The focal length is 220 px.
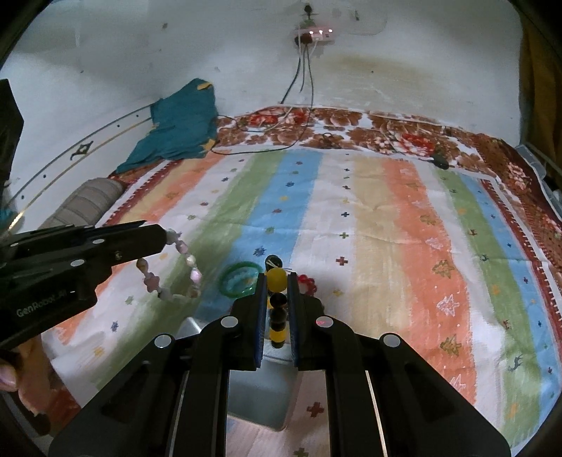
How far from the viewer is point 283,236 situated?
0.401 m

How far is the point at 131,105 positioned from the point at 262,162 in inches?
36.61

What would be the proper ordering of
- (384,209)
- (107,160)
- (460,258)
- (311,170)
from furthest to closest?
(107,160) → (311,170) → (384,209) → (460,258)

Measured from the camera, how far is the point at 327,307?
28.4 centimetres

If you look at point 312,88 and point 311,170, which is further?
point 312,88

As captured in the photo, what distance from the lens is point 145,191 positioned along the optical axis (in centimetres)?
61.4

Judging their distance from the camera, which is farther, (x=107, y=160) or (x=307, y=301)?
(x=107, y=160)

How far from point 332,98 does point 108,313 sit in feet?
3.549

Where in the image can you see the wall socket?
(316, 33)

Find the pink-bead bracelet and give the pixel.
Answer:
(175,269)

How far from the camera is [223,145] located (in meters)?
0.831

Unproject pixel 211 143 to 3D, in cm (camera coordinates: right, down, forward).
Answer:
(-29.2, -36.3, 82.9)

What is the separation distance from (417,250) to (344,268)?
151 mm

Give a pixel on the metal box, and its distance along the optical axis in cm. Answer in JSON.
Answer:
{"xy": [260, 390], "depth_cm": 20.2}

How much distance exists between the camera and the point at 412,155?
0.636 metres

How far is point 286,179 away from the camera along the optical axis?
0.559 meters

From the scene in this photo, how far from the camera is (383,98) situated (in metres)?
0.754

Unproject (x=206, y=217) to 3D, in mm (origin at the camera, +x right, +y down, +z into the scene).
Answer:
(-167, -28, 468)

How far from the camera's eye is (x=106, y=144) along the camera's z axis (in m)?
0.753

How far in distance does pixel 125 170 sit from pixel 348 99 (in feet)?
3.421
